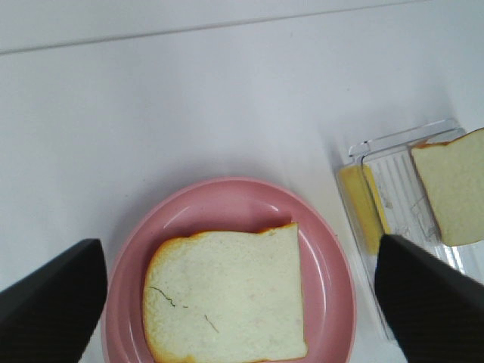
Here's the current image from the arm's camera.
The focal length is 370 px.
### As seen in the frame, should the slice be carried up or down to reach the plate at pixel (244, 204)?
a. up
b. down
a

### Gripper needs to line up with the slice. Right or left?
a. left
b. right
a

